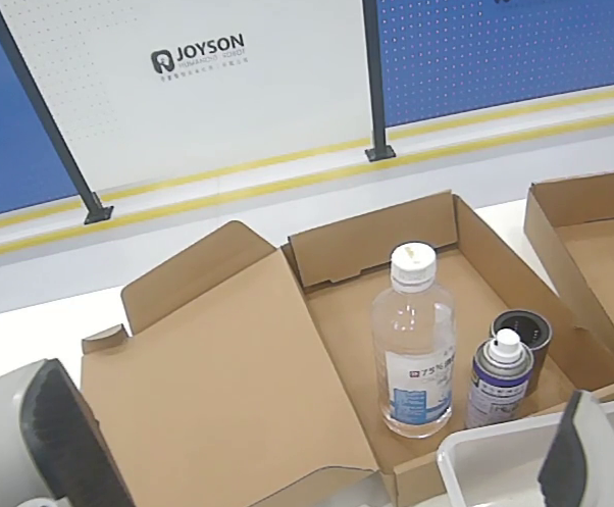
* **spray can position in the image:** x=498, y=379
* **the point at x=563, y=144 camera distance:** 2.38 metres
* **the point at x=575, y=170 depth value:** 2.19 metres
